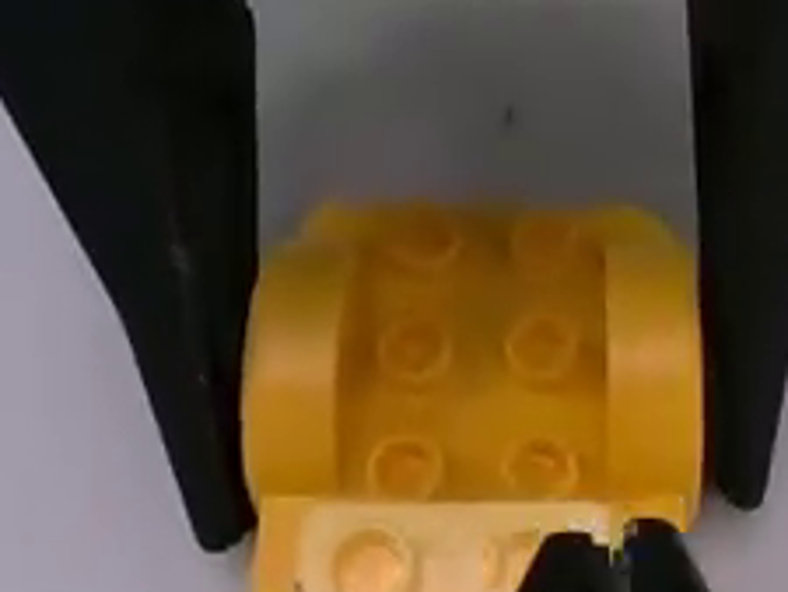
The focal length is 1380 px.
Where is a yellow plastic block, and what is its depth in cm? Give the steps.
Location: (467, 355)
Opposite edges: (248, 376), (699, 357)
Span in pixels = √((699 - 248)² + (376 - 357)²) = 451 px
Physical span ≈ 5.4 cm
Distance = focal length · physical span / span in pixels = 1380 · 5.4 / 451 = 16.5 cm
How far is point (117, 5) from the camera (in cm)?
14.5
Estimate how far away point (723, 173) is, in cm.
16.3
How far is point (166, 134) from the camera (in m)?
0.15
